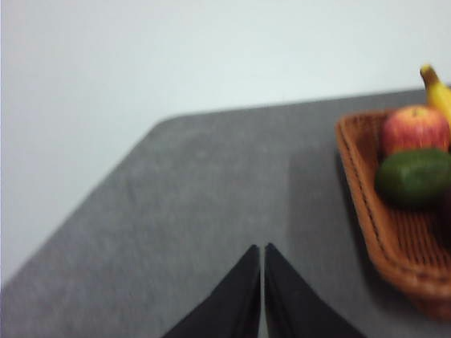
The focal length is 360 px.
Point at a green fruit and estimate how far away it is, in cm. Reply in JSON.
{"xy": [412, 179], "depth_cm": 31.9}
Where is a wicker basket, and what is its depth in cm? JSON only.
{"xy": [450, 285], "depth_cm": 20.1}
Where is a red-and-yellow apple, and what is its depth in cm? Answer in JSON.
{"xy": [414, 127], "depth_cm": 36.8}
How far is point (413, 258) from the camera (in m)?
0.290
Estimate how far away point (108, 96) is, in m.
0.728
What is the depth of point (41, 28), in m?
0.675
